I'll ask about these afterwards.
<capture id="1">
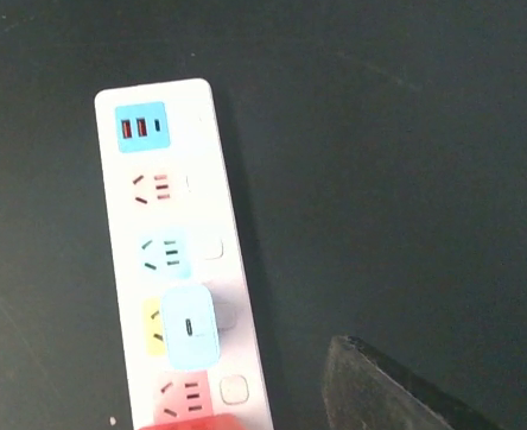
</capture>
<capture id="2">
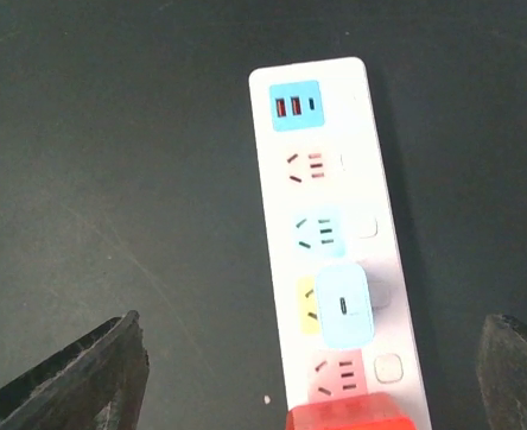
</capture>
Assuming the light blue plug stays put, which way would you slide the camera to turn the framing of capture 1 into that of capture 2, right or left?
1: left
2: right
1
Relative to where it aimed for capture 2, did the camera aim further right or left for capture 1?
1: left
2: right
2
